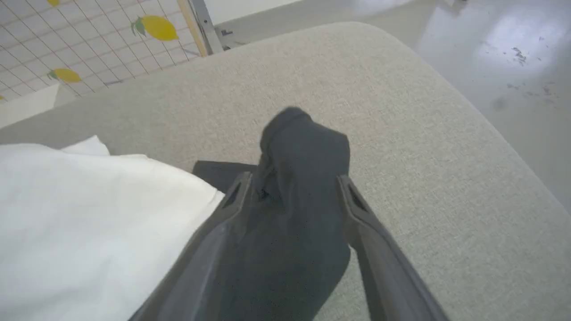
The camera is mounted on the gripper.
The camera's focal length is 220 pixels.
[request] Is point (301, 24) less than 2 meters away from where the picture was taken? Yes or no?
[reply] yes
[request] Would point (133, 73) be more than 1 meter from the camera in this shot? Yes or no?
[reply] no
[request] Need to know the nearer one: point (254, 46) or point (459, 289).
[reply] point (459, 289)
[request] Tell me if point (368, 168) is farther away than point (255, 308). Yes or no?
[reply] yes
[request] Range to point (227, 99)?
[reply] 0.258 meters
